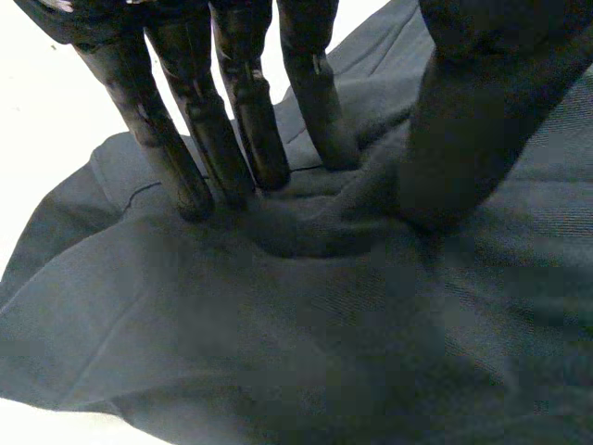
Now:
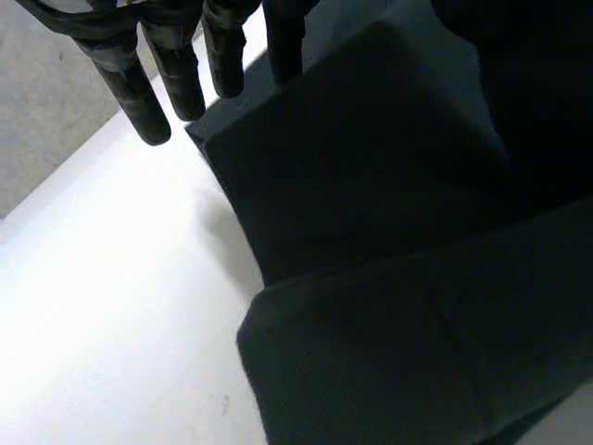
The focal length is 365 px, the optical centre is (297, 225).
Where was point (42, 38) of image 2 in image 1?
out of view
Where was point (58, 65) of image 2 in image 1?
out of view
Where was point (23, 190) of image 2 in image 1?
out of view
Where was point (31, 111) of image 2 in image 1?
out of view
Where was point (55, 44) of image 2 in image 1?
out of view
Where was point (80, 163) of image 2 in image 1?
out of view
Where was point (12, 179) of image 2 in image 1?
out of view
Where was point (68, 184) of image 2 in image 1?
out of view
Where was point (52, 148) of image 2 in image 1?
out of view
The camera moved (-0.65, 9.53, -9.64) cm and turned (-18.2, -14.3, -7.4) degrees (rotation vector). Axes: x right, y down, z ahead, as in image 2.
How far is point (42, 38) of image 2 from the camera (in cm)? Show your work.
Same point in image 1: out of view, so can't triangulate
Depth by eye ≈ 49.5 cm
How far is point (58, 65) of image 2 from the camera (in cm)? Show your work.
Same point in image 1: out of view, so can't triangulate
Depth by eye ≈ 51.5 cm
